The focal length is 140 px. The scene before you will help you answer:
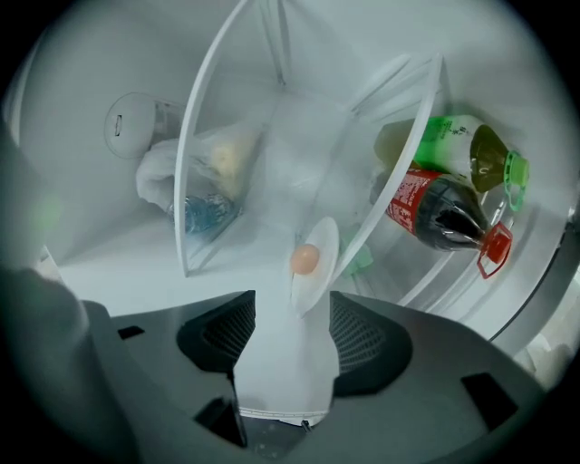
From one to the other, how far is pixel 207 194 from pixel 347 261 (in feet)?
0.961

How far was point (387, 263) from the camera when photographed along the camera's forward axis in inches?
16.11

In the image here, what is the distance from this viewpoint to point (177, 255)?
0.206 m

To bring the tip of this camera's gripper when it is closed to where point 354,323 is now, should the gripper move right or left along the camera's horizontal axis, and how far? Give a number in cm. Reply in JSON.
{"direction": "right", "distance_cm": 4.2}

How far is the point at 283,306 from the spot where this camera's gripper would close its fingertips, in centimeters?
13.2

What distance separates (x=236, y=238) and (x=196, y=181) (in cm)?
15.3

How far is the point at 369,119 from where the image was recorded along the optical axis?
26.4cm

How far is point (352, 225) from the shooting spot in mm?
414

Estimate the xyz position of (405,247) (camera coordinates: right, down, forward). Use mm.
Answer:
(364, 59, 358)

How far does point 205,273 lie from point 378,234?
0.468 meters

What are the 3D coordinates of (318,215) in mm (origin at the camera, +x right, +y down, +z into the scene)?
(85, -42, 411)

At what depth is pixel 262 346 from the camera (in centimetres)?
14.8

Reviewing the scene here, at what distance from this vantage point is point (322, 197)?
387mm

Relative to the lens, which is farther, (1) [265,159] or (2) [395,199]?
(1) [265,159]

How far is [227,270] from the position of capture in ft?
0.758

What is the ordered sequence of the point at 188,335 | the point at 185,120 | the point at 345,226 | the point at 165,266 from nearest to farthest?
the point at 188,335, the point at 185,120, the point at 165,266, the point at 345,226

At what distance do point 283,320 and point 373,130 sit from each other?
1.546 feet

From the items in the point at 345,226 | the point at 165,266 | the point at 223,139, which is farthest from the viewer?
the point at 345,226

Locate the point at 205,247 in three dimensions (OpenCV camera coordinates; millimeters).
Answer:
(-170, 37, 246)

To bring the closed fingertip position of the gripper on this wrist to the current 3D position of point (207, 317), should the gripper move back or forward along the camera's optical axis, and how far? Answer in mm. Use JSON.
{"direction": "back", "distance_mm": 56}

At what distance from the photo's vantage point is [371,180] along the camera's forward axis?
34.1cm

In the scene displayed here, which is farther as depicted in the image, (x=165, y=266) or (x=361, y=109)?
(x=361, y=109)

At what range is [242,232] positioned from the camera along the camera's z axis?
1.106 ft

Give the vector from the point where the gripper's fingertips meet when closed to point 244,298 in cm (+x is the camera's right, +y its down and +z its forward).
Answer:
(-2.4, -0.7, -2.4)

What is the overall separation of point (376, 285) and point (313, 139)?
1.436 feet

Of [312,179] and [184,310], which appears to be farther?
[312,179]

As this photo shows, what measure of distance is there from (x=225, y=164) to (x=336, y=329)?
31.2 cm
